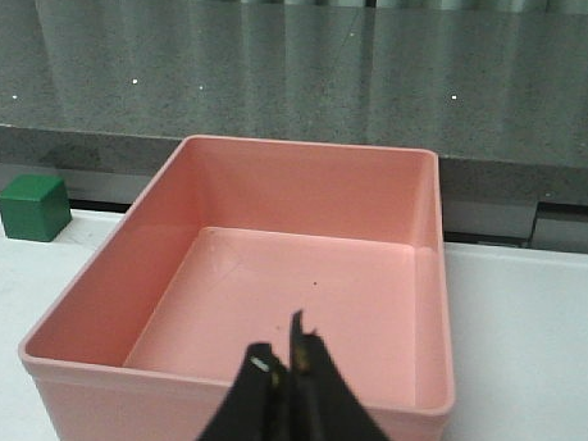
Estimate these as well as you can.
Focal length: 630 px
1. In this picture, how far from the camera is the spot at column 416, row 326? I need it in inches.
around 20.2 inches
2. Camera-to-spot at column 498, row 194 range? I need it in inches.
around 23.9 inches
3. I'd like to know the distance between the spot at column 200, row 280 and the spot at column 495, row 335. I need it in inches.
around 10.1 inches
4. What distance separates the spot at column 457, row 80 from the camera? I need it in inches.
around 31.0 inches
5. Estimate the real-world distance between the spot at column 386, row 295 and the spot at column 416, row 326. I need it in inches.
around 2.0 inches
